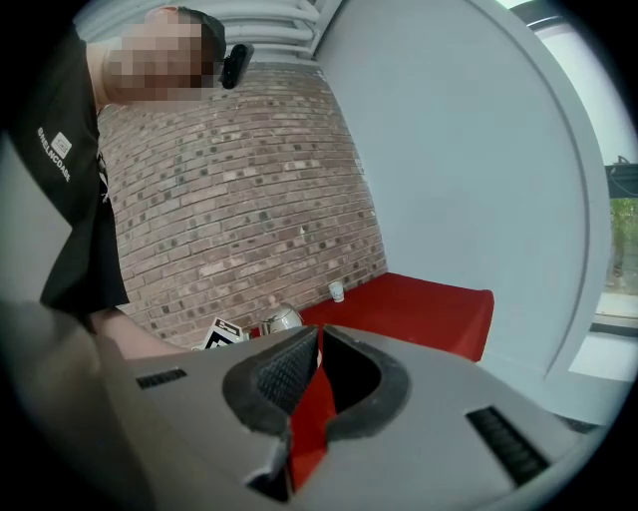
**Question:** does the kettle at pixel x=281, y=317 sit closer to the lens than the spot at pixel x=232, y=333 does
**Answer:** No.

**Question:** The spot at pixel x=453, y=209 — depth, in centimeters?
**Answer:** 52.1 centimeters.

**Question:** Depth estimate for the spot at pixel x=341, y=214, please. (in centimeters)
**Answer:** 86.6 centimeters.

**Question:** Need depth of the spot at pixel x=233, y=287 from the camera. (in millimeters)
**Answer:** 657 millimeters.

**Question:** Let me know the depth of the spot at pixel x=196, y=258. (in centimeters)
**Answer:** 58.9 centimeters.

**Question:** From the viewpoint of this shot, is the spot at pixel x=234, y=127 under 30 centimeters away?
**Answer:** No.

